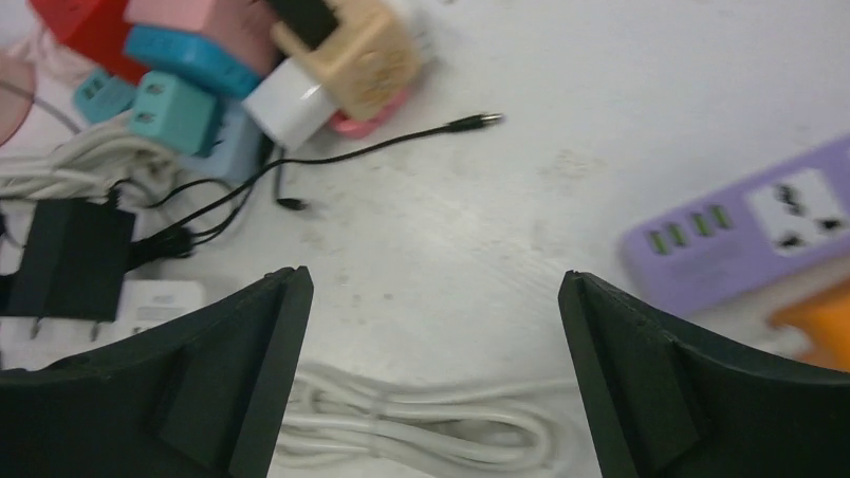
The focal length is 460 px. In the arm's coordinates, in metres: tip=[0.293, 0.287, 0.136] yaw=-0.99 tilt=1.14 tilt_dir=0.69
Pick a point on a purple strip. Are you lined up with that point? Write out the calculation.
Purple strip: pixel (781, 224)
Going straight down, the gripper lands at: (488, 308)
Gap right in the picture ≈ 0.147 m
Gap up in the picture ≈ 0.034 m
Picture right, in the arm's axes = (cos(yaw), sin(yaw)) = (cos(-0.99), sin(-0.99)) = (0.549, -0.836)
Picture up, in the arm's axes = (-sin(yaw), cos(yaw)) = (0.836, 0.549)
Move = gap right × picture right + gap up × picture up = 0.147 × (0.549, -0.836) + 0.034 × (0.836, 0.549) = (0.109, -0.104) m
New position = tip + move = (0.293, 0.287) + (0.109, -0.104) = (0.402, 0.183) m
Distance to move = √(0.109² + (-0.104)²) = 0.151 m
Lined up (within 0.02 m)? 0.151 ≥ 0.02, so no
